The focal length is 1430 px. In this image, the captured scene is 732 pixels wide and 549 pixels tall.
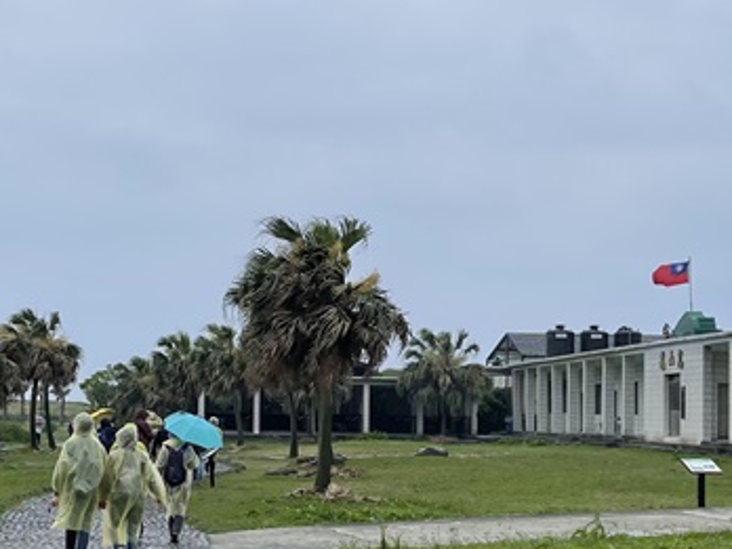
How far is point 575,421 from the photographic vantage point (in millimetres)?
74608

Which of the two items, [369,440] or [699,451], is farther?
[369,440]

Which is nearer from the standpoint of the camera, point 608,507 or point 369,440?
point 608,507

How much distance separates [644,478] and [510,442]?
137 feet

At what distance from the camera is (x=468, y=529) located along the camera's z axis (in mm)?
20637

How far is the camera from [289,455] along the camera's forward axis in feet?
184

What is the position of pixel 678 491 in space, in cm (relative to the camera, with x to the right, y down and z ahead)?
(646, 449, 2913)

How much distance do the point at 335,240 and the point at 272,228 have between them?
1472 mm

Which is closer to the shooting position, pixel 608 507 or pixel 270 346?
pixel 608 507

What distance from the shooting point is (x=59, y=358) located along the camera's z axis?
263ft

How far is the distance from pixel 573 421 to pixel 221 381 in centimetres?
1864

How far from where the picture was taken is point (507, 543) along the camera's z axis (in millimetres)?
17794

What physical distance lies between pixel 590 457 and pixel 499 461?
4.44 meters

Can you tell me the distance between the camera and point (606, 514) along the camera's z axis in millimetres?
22905

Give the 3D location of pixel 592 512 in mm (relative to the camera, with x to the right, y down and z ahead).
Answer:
(3732, 3927, 23308)

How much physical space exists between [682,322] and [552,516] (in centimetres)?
4834

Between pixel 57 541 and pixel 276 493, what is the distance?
10.4 meters

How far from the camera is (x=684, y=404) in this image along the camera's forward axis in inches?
2277

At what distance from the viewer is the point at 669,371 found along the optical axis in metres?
59.1

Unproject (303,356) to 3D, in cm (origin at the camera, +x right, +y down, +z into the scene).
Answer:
(-129, 173, 3016)

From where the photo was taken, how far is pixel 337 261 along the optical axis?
98.9ft

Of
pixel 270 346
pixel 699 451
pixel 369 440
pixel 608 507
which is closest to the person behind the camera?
pixel 608 507

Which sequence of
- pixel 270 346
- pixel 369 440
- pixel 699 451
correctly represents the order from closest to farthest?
pixel 270 346 < pixel 699 451 < pixel 369 440
